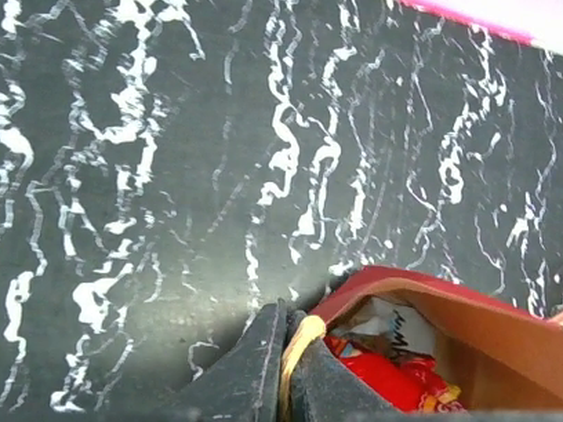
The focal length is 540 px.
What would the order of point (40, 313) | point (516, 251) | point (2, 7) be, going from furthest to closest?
point (516, 251), point (2, 7), point (40, 313)

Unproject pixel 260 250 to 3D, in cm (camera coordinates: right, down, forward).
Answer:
(-1.8, 3.4, 45.9)

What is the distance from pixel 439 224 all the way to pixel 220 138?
8.64 inches

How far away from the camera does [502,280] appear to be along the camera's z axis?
516 mm

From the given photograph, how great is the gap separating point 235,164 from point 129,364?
0.186 m

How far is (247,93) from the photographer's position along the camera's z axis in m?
0.491

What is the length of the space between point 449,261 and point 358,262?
0.306ft

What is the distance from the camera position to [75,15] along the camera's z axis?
0.466 meters

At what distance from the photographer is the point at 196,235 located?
448 mm

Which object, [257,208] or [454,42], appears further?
[454,42]

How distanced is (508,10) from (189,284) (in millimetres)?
440

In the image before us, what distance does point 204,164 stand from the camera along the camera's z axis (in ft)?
1.524

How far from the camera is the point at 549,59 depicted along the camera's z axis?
1.965 ft

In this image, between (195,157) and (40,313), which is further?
(195,157)

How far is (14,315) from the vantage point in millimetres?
397

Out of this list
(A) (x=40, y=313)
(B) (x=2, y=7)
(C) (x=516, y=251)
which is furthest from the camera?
(C) (x=516, y=251)

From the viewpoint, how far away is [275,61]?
1.661 feet

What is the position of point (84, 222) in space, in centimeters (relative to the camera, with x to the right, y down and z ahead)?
(-15.4, 0.9, 42.7)

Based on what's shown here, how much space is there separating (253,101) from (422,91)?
6.87 inches

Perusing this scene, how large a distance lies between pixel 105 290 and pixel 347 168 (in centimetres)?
23.5

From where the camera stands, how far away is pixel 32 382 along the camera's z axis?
0.388 metres

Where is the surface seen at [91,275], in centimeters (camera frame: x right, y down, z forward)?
(-14.7, 5.0, 41.8)

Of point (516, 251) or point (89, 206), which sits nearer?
point (89, 206)
